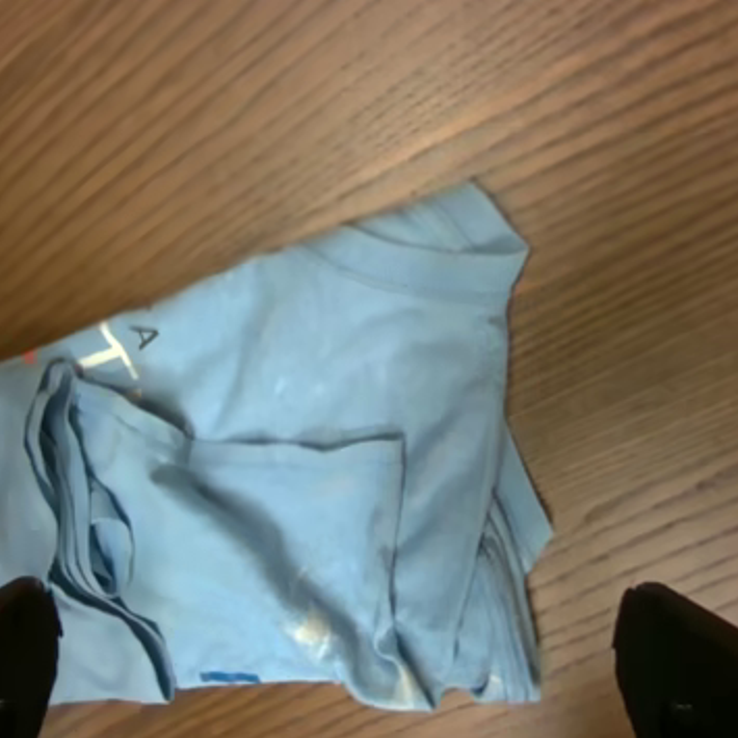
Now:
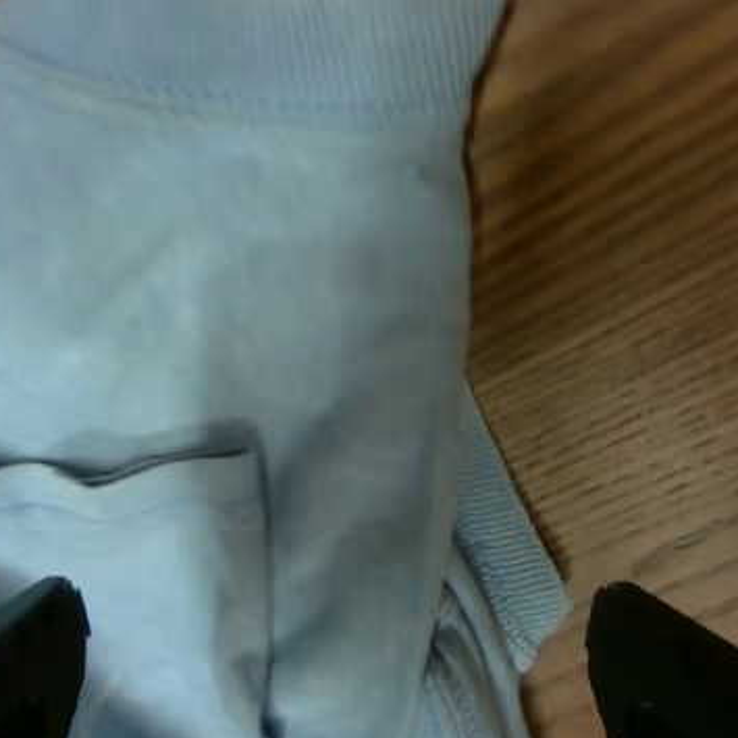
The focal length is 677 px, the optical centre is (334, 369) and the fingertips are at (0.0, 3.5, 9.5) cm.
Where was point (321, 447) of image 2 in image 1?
[435, 437]
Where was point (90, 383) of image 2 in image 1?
[325, 402]
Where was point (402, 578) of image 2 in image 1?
[469, 504]
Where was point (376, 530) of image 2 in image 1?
[459, 479]
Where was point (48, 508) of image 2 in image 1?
[289, 465]
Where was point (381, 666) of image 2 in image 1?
[456, 551]
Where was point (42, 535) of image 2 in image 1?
[283, 480]
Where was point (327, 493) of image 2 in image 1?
[437, 460]
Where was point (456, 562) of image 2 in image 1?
[494, 505]
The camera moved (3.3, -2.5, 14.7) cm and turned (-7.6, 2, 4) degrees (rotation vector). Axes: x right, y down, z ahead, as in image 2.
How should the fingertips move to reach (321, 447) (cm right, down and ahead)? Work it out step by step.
Same point in image 1: (435, 437)
Lens distortion: small
With the camera's turn undone = (435, 437) rotated by (7.6, -2, -4) degrees = (412, 341)
Parallax in y = 341 - 447 = -106 px
Pixels from centre = 341 - 369 = -28 px
Depth = (focal length * move down - pixels from centre * move ahead) / parallax = (677 * (-2.5) - (-28) * 14.7) / (-106) = (-1692.5 - (-411.6)) / (-106) = -1280.9 / (-106) = 12.1 cm
Right of the camera = (x - centre x) * depth / focal length = (321 - 334) * 12.1 / 677 = -0.2 cm
Down from the camera = (y - centre y) * depth / focal length = (447 - 369) * 12.1 / 677 = 1.4 cm
Offset = (right, down, depth) - fingertips = (-0.2, 1.4, 12.1) - (0.0, 3.5, 9.5) = (-0.2, -2.1, 2.6) cm
If I closed now, would that point be between the fingertips? no
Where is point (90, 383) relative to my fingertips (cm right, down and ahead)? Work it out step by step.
Same point in image 1: (325, 402)
Lens distortion: small
With the camera's turn undone = (325, 402) rotated by (7.6, -2, -4) degrees = (300, 313)
Parallax in x = 300 - 90 = 210 px
Pixels from centre = 300 - 334 = -34 px
Depth = (focal length * move right - pixels from centre * move ahead) / parallax = (677 * 3.3 - (-34) * 14.7) / 210 = (2234.1 - (-499.8)) / 210 = 2733.9 / 210 = 13.0 cm
Right of the camera = (x - centre x) * depth / focal length = (90 - 334) * 13.0 / 677 = -4.7 cm
Down from the camera = (y - centre y) * depth / focal length = (383 - 369) * 13.0 / 677 = 0.3 cm
Offset = (right, down, depth) - fingertips = (-4.7, 0.3, 13.0) - (0.0, 3.5, 9.5) = (-4.7, -3.2, 3.5) cm
If I closed now, would that point be between the fingertips? no
